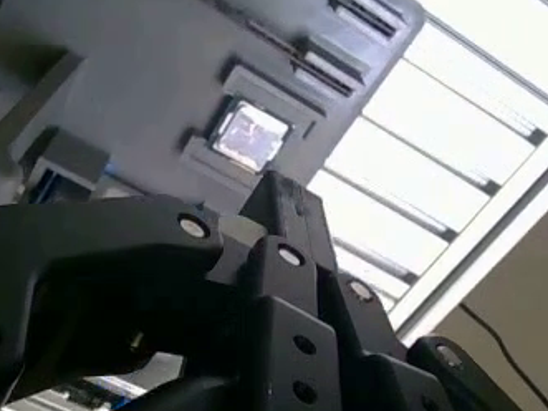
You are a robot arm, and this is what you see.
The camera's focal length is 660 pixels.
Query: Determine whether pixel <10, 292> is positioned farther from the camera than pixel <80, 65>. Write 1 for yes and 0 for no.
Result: 0
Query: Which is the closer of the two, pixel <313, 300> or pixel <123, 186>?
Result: pixel <313, 300>
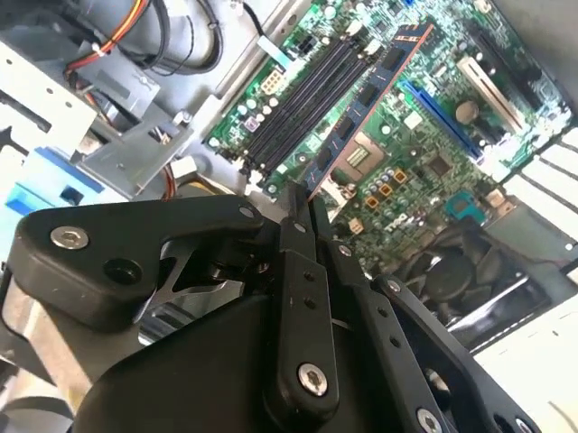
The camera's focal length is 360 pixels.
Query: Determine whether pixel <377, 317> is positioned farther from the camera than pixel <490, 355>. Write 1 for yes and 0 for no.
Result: 0
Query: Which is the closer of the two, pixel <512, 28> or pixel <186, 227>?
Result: pixel <186, 227>
